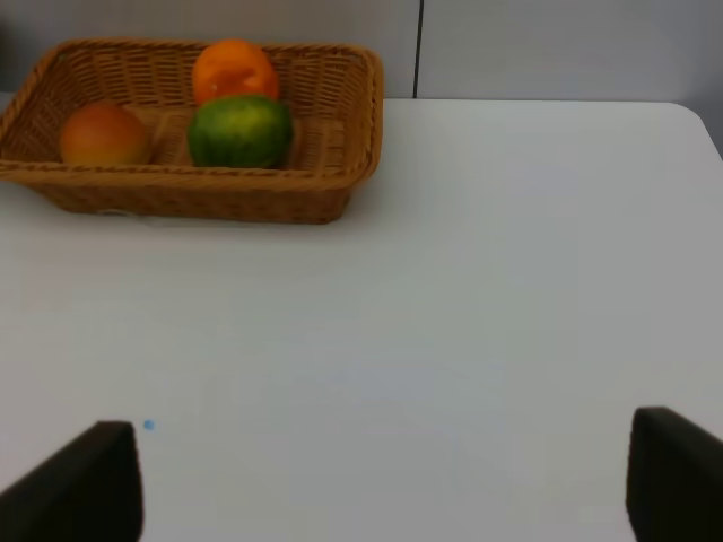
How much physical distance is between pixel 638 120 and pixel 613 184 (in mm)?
97

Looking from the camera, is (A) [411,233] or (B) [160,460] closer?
(B) [160,460]

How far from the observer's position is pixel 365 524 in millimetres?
380

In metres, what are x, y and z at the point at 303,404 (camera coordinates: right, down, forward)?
(-0.037, 0.081, 0.431)

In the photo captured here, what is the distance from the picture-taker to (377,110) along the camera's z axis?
0.53m

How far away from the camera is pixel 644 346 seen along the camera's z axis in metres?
0.46

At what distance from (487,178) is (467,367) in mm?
194

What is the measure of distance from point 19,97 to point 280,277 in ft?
0.84

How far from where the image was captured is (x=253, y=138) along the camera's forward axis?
1.722 ft

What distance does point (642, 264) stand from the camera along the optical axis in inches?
19.97

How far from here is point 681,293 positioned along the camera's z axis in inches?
19.24

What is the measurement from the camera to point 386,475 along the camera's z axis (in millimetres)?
399

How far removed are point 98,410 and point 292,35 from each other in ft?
1.21

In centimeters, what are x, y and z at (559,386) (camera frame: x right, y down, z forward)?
(12.6, 7.0, 43.8)

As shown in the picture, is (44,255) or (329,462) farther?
(44,255)

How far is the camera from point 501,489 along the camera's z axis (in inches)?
15.45

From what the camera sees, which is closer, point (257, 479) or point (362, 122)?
point (257, 479)
